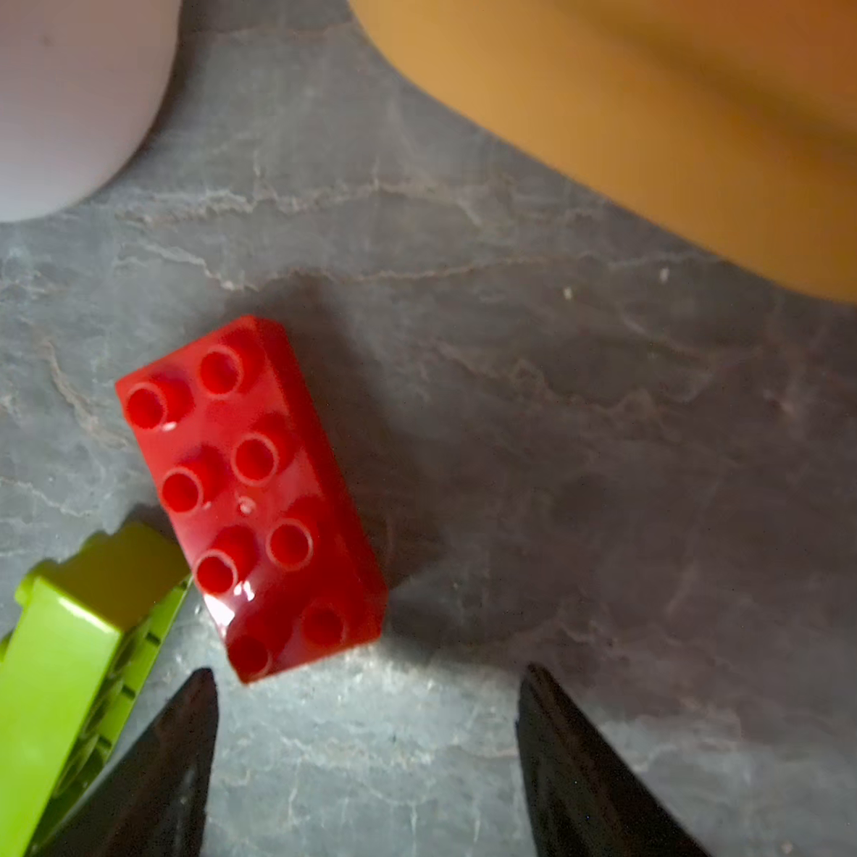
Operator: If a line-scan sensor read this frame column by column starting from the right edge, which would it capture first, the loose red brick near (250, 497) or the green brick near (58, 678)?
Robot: the loose red brick
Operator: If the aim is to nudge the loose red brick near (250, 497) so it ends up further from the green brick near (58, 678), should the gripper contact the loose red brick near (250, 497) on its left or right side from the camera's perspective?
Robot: left
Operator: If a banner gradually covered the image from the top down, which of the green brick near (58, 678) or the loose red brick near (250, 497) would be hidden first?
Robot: the loose red brick
